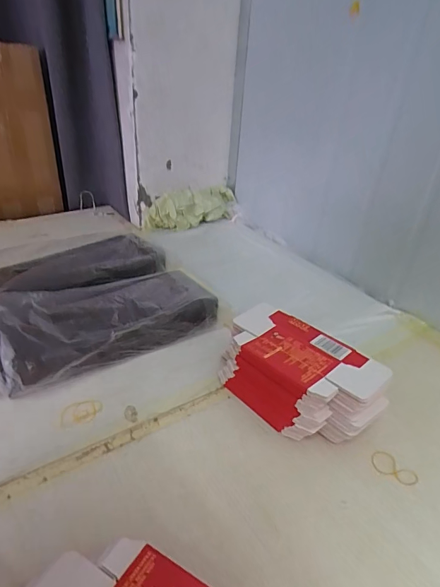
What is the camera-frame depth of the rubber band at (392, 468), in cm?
43.1
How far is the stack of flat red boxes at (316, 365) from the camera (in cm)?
49.4
